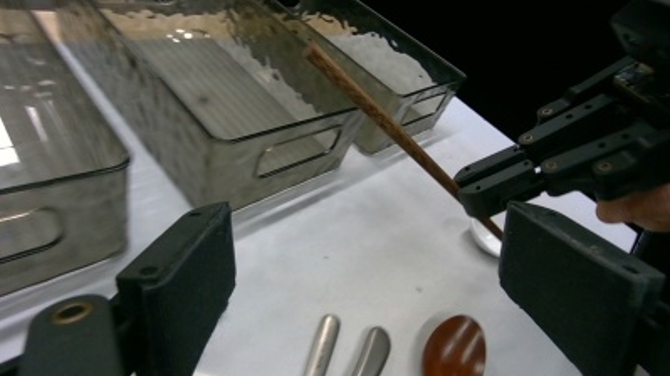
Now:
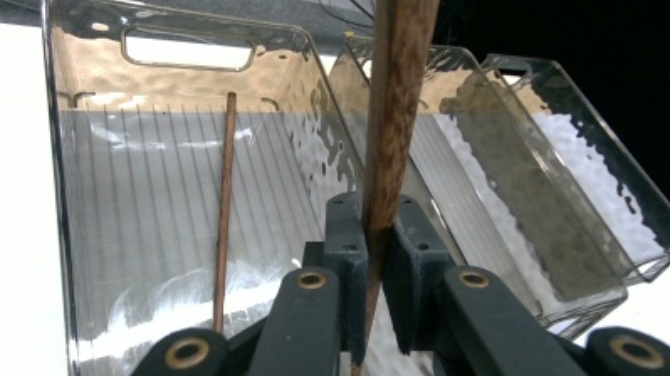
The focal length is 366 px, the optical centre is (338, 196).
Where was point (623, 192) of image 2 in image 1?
[409, 62]
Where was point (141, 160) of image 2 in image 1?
out of view
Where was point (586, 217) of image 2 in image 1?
[344, 64]
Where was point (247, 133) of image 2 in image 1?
out of view
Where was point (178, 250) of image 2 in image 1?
out of view
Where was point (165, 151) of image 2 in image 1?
out of view
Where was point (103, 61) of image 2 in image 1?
out of view
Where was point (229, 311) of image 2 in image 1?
out of view
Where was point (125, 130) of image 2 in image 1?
out of view
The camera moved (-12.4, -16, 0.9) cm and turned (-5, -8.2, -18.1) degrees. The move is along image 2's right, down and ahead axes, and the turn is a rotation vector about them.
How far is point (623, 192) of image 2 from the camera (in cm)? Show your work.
Same point in image 1: (409, 62)
Lens distortion: small
Without the rotation = (409, 62) rotated by (5, 8.2, 18.1) degrees = (515, 58)
Disparity in y = 58 - 192 = -134 px
Pixels from centre = 58 - 196 = -138 px
Depth = (focal length * move down - pixels from centre * move ahead) / disparity = (366 * (-16) - (-138) * 0.9) / (-134) = (-5856 - (-124.2)) / (-134) = -5731.8 / (-134) = 42.8 cm
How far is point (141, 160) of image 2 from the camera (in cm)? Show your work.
Same point in image 1: out of view, so can't triangulate
Estimated depth ≈ 24.1 cm
